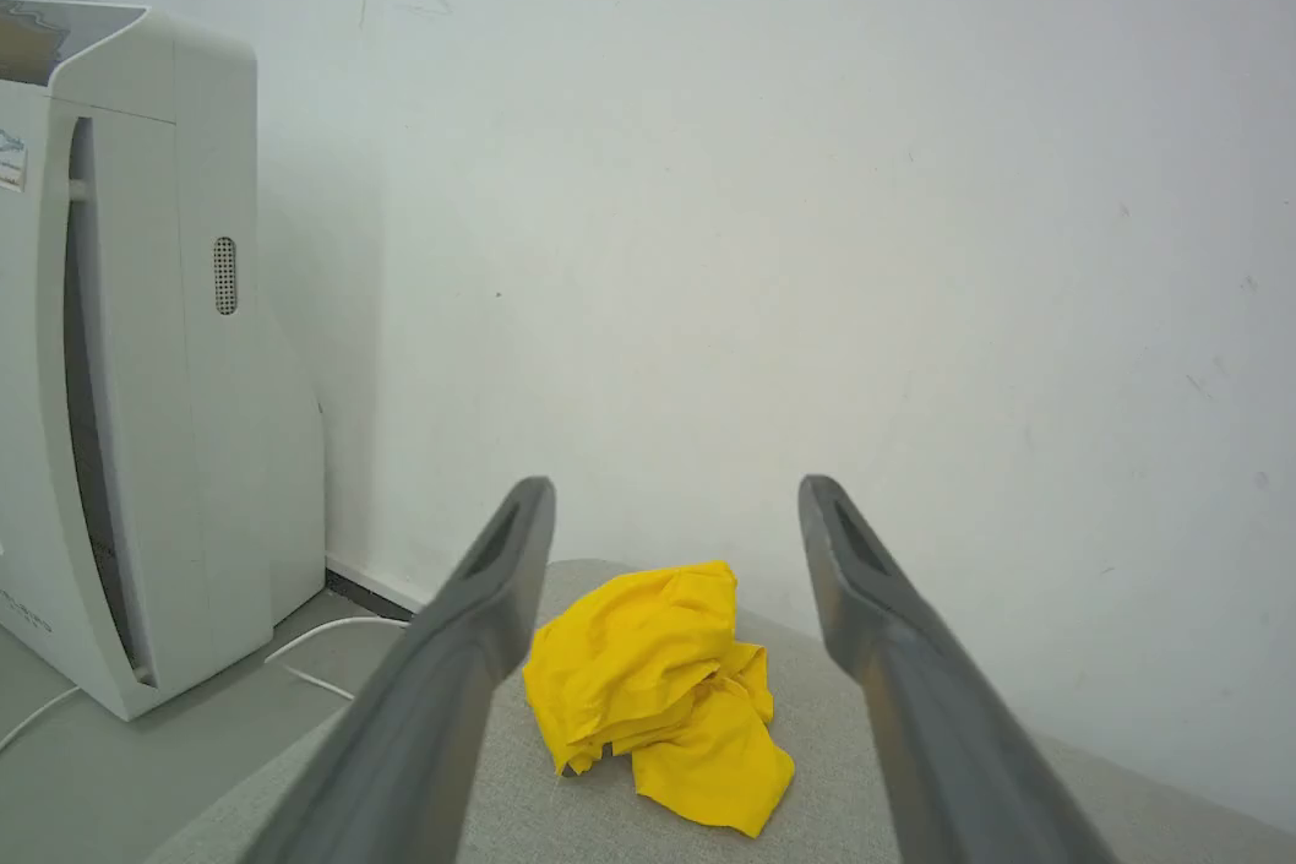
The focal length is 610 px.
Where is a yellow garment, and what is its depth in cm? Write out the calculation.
Location: (643, 678)
Edge pixels: (622, 576), (680, 814)
Size in pixels = √((680 - 622)² + (814 - 576)²) = 245 px
True size ≈ 15.1 cm
Distance = focal length · true size / size in pixels = 610 · 15.1 / 245 = 37.6 cm
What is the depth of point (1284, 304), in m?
0.494
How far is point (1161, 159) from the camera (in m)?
0.507
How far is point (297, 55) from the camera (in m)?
0.834
